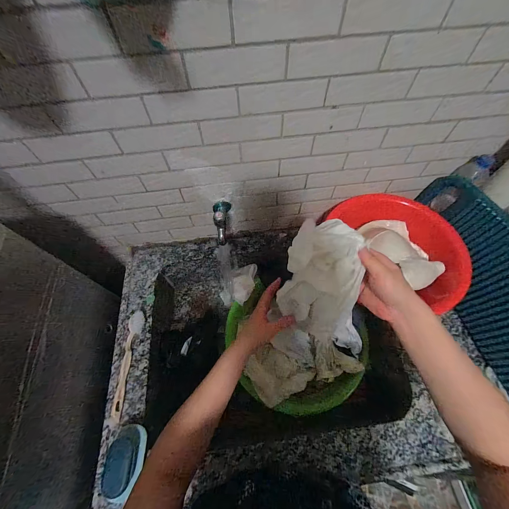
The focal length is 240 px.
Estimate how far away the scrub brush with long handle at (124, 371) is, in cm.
57.1
